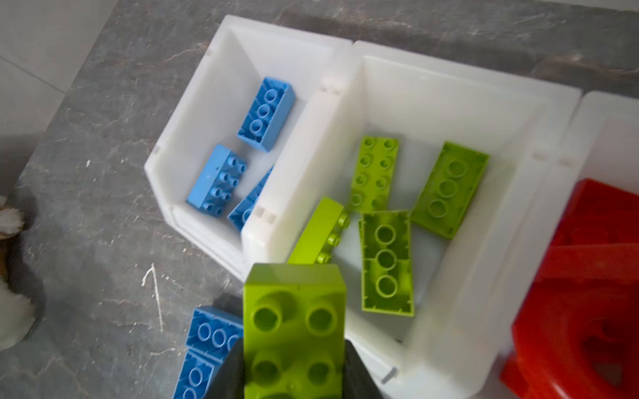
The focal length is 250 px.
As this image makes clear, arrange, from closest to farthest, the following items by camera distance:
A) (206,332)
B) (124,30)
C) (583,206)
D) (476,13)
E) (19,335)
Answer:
(583,206)
(206,332)
(476,13)
(19,335)
(124,30)

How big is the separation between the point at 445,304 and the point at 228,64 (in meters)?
0.235

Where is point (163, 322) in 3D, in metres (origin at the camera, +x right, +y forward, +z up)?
(-0.166, 0.245, -0.122)

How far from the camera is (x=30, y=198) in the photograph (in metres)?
0.350

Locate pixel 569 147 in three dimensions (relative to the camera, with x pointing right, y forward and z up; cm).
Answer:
(11.4, 13.1, 2.2)

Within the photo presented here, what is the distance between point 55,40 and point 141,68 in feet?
0.787

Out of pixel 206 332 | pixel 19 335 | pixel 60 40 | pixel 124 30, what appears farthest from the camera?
pixel 60 40

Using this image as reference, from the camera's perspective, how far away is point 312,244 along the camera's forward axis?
0.628 feet

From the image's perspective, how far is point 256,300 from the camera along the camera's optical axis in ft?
0.238

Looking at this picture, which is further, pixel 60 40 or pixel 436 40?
pixel 60 40

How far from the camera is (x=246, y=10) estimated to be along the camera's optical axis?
0.320 m

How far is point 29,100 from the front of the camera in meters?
0.408

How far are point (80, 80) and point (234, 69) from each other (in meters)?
0.367

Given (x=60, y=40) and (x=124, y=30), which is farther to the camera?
(x=60, y=40)

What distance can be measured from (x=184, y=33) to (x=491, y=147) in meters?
0.392

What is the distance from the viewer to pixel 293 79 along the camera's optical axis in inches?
9.25

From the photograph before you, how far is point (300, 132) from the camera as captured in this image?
0.549 ft

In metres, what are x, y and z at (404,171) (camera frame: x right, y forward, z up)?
(0.069, 0.221, 0.022)

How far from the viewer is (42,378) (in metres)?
0.265

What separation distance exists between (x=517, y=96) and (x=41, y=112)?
70.1 cm

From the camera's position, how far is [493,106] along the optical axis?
155 mm

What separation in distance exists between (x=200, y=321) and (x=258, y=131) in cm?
17.6
